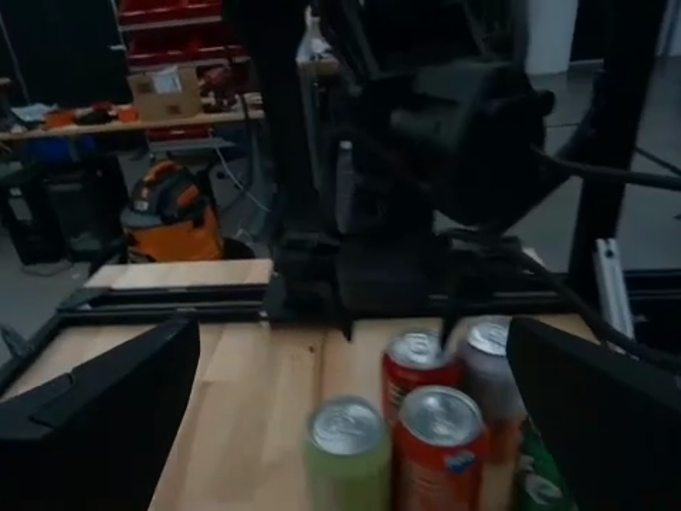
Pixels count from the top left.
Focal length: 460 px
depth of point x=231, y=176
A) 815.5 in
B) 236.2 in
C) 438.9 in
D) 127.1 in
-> D
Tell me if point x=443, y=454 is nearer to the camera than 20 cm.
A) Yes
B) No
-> B
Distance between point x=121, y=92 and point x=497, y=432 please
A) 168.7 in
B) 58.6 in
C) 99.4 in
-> A
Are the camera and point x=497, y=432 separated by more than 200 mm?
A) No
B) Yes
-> B
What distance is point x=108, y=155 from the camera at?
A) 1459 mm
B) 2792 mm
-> B
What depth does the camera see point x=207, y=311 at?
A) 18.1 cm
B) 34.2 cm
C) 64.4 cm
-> C
